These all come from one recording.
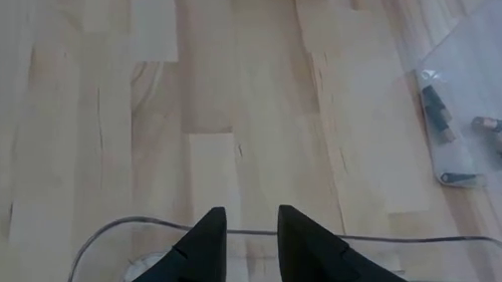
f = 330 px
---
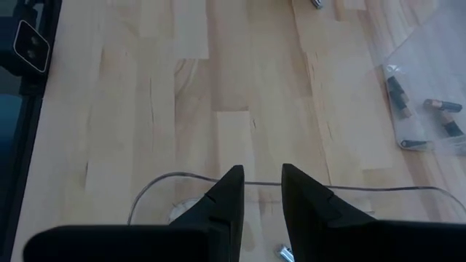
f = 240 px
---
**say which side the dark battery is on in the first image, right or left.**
right

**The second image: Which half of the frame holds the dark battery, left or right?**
right

